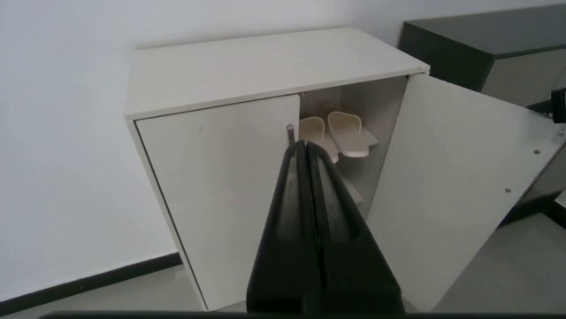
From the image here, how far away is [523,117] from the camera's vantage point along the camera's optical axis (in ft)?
1.36

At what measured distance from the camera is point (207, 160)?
45.1cm

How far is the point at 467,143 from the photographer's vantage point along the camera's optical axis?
499mm

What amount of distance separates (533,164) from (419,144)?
192mm

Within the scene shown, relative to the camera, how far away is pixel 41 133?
0.62 metres

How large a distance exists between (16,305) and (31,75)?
761 mm

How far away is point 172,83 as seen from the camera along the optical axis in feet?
1.43

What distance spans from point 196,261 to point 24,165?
1.482ft

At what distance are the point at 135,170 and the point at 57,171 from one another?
16.6cm

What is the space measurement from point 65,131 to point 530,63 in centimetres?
101.5

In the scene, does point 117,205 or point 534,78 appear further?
point 117,205

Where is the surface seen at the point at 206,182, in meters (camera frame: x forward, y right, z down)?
(0.477, -0.122, 0.034)

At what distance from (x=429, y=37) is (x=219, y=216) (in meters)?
0.62

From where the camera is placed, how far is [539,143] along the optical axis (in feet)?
1.34

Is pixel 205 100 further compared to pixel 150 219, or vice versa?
pixel 150 219

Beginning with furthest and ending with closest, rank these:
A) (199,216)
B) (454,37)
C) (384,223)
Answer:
(384,223), (454,37), (199,216)

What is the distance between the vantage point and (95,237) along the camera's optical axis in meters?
0.83

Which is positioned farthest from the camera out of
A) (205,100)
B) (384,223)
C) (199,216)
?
(384,223)

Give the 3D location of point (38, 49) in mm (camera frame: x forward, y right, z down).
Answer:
(532, -448, -209)

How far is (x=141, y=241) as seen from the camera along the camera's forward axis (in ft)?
2.95

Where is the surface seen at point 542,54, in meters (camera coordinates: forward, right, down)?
(0.603, 0.555, -0.227)

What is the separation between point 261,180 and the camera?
517 millimetres

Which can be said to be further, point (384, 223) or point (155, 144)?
point (384, 223)
